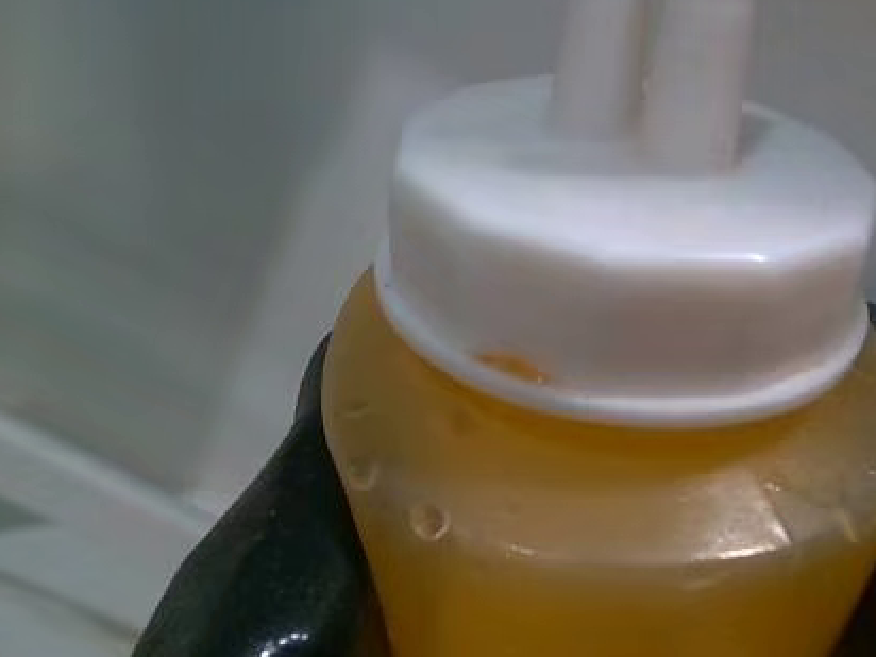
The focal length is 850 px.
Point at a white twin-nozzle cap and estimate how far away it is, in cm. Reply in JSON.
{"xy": [626, 251], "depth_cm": 5.3}
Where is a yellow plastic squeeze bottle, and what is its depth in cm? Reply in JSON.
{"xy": [619, 413], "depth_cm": 5.6}
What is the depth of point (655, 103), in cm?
6.1
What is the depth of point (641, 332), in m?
0.055
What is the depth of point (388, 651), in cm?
6.2
